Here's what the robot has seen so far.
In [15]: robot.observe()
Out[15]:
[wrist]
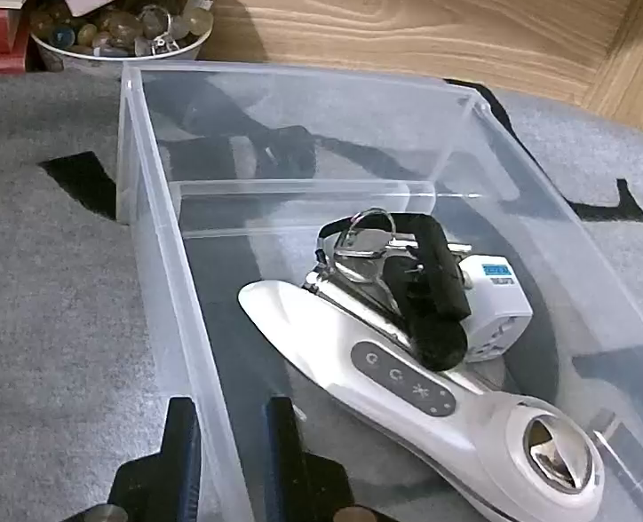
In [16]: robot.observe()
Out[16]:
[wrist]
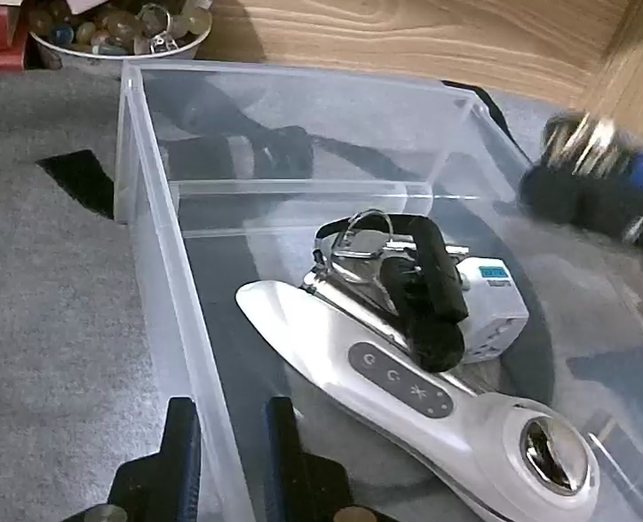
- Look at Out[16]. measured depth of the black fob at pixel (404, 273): 8.0 inches.
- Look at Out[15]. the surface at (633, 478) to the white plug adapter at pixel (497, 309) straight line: 3.4 inches.
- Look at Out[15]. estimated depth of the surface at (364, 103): 8.8 inches.
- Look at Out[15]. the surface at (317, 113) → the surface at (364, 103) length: 0.8 inches.
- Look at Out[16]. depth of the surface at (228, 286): 8.6 inches.
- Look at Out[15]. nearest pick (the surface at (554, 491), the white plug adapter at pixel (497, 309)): The surface at (554, 491).
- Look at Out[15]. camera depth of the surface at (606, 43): 18.7 inches.
